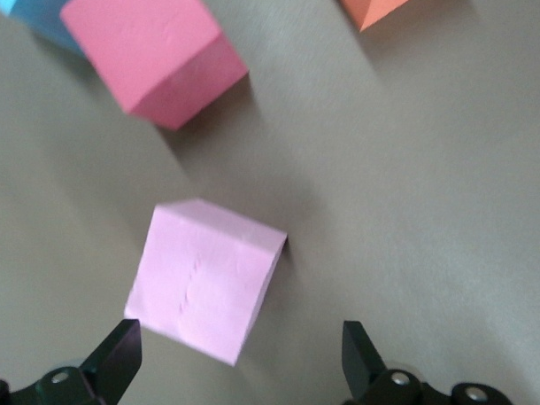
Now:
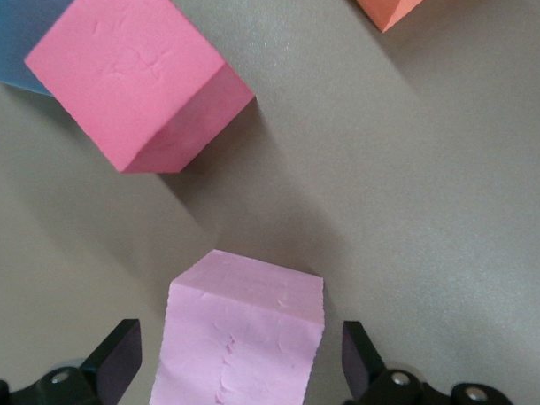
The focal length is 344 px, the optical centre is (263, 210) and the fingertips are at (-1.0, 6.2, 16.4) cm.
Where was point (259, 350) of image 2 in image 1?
[220, 270]
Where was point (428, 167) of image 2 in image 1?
[387, 149]
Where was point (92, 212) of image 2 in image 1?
[97, 155]
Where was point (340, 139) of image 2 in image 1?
[316, 116]
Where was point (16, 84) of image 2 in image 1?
[46, 36]
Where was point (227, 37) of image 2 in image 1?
[232, 18]
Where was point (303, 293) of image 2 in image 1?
[265, 235]
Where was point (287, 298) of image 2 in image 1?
[250, 235]
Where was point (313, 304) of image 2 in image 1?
[272, 242]
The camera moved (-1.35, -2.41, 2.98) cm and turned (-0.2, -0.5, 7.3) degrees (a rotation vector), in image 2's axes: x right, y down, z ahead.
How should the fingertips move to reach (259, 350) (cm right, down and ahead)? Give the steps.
Match in image 1: (220, 270)
Lens distortion: small
With the camera's turn undone = (220, 270) rotated by (0.2, 0.5, -7.3) degrees = (231, 273)
Parallax in y = 273 − 350 = -77 px
Pixels from centre = 273 − 210 = 63 px
Depth = (focal length × move down − pixels from centre × move ahead) ÷ parallax = (344 × (-2.41) − 63 × 2.98) ÷ (-77) = (-829.04 − 187.74) ÷ (-77) = -1016.78 ÷ (-77) = 13.2 cm
Right of the camera = (x − centre x) × depth ÷ focal length = (259 − 263) × 13.2 ÷ 344 = -0.2 cm
Down from the camera = (y − centre y) × depth ÷ focal length = (350 − 210) × 13.2 ÷ 344 = 5.4 cm
Offset = (right, down, depth) − fingertips = (-0.2, 5.4, 13.2) − (-1.0, 6.2, 16.4) = (0.8, -0.8, -3.2) cm
Would the fingertips close on that exact spot? maybe
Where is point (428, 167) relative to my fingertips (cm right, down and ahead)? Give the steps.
Match in image 1: (387, 149)
Lens distortion: small
With the camera's turn undone = (387, 149) rotated by (0.2, 0.5, -7.3) degrees = (382, 132)
Parallax in x = 382 − 428 = -46 px
Pixels from centre = 382 − 263 = 119 px
Depth = (focal length × move right − pixels from centre × move ahead) ÷ parallax = (344 × (-1.35) − 119 × 2.98) ÷ (-46) = (-464.4 − 354.62) ÷ (-46) = -819.02 ÷ (-46) = 17.8 cm
Right of the camera = (x − centre x) × depth ÷ focal length = (428 − 263) × 17.8 ÷ 344 = 8.5 cm
Down from the camera = (y − centre y) × depth ÷ focal length = (167 − 210) × 17.8 ÷ 344 = -2.2 cm
Offset = (right, down, depth) − fingertips = (8.5, -2.2, 17.8) − (-1.0, 6.2, 16.4) = (9.5, -8.4, 1.4) cm
Would the fingertips close on that exact spot? no
